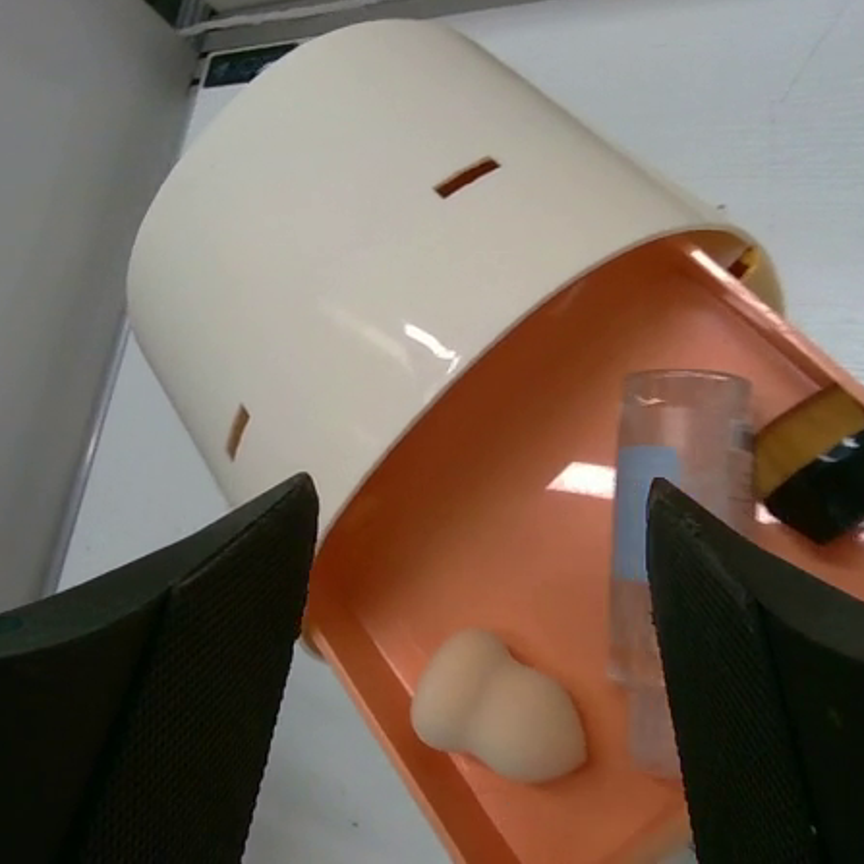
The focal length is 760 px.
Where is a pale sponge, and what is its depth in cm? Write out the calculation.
Location: (482, 704)
Opposite edges: (428, 665), (568, 770)
Size in pixels = sqrt((568 - 428)^2 + (770 - 665)^2) = 175 px
Physical size: about 5.6 cm
Distance = focal length * physical size / size in pixels = 760 * 5.6 / 175 = 24.3 cm
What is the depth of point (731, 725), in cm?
9.2
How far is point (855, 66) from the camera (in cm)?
44.1
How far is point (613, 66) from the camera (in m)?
0.51
